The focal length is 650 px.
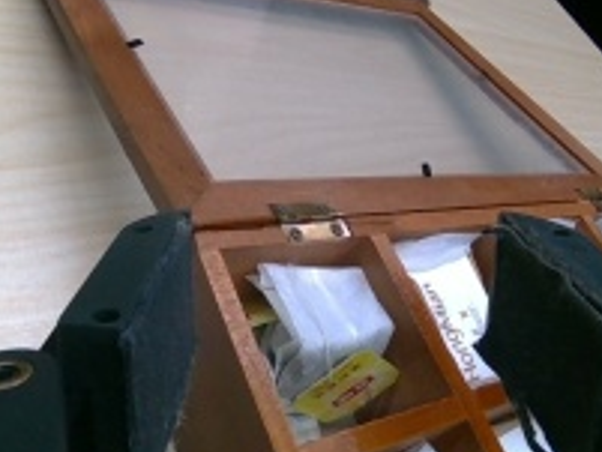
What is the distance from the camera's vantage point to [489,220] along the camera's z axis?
0.25 metres

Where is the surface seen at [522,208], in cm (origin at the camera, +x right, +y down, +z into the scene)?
(9.1, -0.7, 26.8)

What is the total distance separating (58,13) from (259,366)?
6.63 inches

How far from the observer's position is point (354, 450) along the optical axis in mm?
158

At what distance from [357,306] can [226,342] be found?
0.166ft

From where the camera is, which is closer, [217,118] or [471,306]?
[471,306]

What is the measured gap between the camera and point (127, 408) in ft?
0.24

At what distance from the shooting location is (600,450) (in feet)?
0.25

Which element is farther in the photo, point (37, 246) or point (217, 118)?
point (217, 118)

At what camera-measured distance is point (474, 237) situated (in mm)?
249

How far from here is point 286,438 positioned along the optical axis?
151 millimetres

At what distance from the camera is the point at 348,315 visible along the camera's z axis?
0.19 meters

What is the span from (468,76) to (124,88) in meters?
0.24

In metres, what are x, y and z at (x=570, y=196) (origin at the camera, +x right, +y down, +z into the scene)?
(0.123, -0.014, 0.297)

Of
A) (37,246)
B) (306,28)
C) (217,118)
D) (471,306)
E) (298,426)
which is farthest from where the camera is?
(306,28)

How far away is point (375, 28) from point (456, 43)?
5.4cm

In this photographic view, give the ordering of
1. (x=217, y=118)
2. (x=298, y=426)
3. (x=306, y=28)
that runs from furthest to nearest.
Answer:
(x=306, y=28) > (x=217, y=118) > (x=298, y=426)

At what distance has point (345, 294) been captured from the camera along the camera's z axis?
20.1 centimetres

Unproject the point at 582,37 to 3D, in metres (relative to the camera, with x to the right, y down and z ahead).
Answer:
(0.266, -0.178, 0.617)

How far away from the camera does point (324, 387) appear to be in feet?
0.60

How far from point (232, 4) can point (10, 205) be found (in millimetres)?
169

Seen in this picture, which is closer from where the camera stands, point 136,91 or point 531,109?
point 136,91

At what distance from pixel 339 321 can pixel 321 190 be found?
0.05 meters
